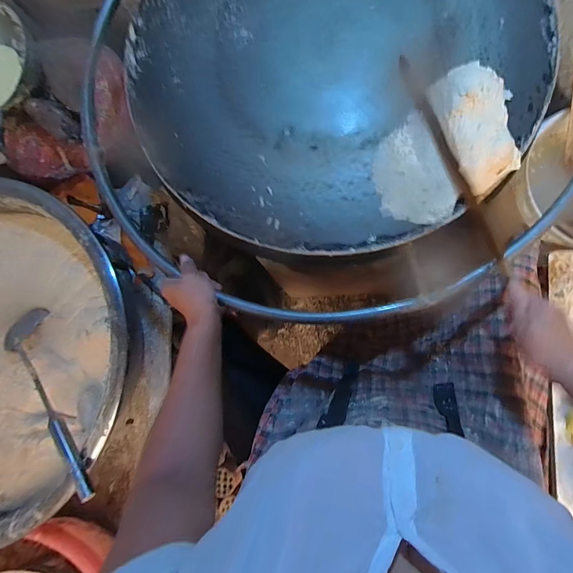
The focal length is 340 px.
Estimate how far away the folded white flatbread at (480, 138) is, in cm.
44.1
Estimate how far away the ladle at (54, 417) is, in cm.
55.0
